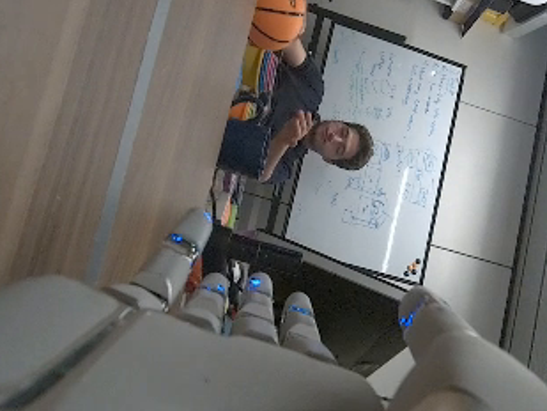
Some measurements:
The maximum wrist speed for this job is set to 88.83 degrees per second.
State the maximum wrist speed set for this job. The maximum wrist speed is 88.83 degrees per second.
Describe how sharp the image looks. Slightly soft and grainy
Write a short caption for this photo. Robot hand near a man holding a ball
Compute the depth of the whiteboard @ <388, 146> in camera coordinates. 2.07 metres
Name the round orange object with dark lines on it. A basketball
